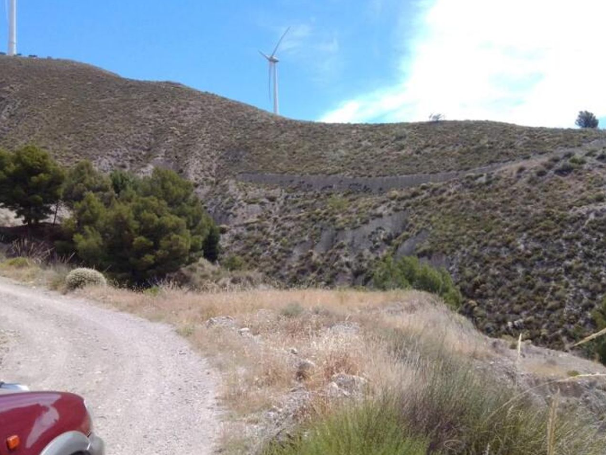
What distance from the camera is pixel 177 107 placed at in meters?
70.1

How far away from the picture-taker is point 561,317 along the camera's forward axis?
2965 cm

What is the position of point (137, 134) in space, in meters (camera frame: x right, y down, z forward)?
(-16.26, -9.17, 64.94)

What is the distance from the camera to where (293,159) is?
192ft

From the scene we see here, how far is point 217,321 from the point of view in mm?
12429

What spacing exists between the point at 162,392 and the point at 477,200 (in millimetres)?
37149

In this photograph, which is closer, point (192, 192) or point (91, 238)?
point (91, 238)

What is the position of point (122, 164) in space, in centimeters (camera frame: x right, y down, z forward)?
(-1653, -581, 6063)

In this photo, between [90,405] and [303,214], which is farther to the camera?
[303,214]

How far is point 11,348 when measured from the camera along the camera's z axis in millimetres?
10196

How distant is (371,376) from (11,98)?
235 ft

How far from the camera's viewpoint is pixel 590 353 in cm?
2494

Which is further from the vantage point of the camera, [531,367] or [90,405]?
[531,367]

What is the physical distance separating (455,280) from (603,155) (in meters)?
16.7

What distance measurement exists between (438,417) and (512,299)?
99.0 feet

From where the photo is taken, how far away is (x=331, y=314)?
500 inches

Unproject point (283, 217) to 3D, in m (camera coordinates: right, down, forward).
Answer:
(-1.50, -0.77, 50.87)

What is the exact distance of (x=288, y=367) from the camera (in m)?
8.05

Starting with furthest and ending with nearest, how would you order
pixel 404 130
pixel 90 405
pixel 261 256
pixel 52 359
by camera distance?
1. pixel 404 130
2. pixel 261 256
3. pixel 52 359
4. pixel 90 405

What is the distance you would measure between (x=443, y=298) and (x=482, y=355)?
1908 cm

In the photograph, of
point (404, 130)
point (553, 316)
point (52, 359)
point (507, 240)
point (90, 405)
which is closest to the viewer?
point (90, 405)

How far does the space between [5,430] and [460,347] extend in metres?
6.92

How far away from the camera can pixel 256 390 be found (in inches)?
299
